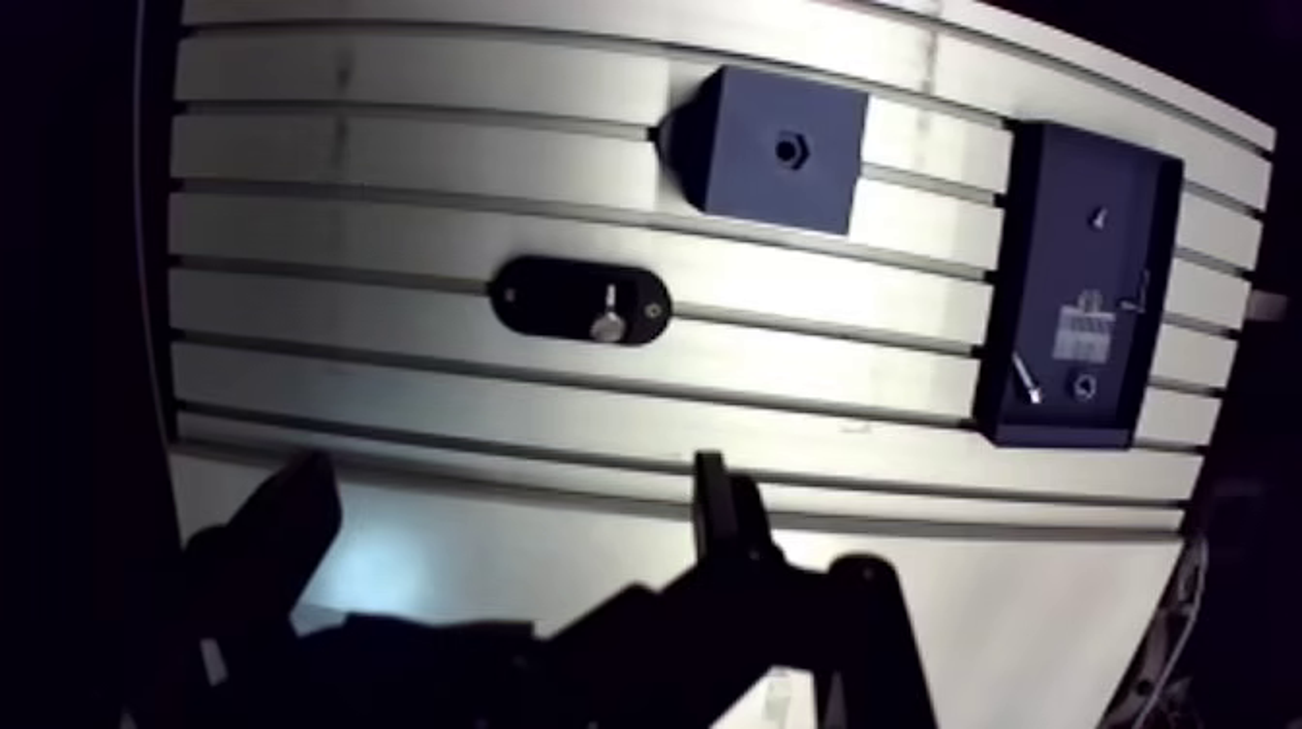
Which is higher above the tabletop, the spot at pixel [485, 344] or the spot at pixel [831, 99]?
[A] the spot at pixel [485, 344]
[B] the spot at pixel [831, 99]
[B]
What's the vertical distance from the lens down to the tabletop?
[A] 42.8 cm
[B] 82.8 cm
[A]
